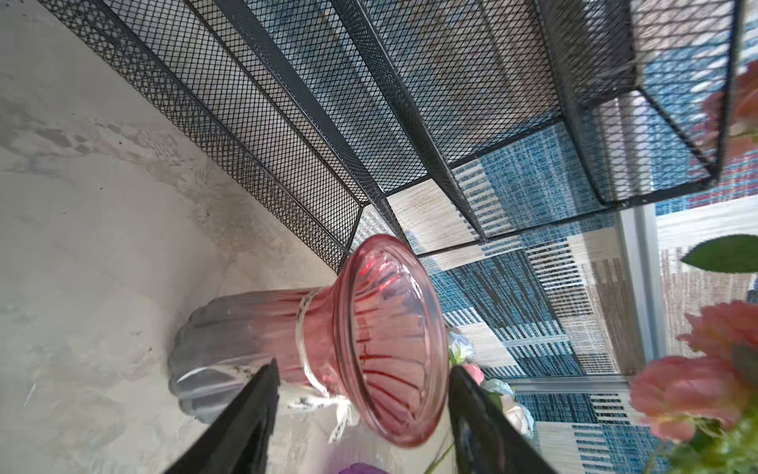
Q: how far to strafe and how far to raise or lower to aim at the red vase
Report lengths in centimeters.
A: left: 0.6, up: 0.1
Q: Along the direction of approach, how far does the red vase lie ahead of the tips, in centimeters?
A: 2.7
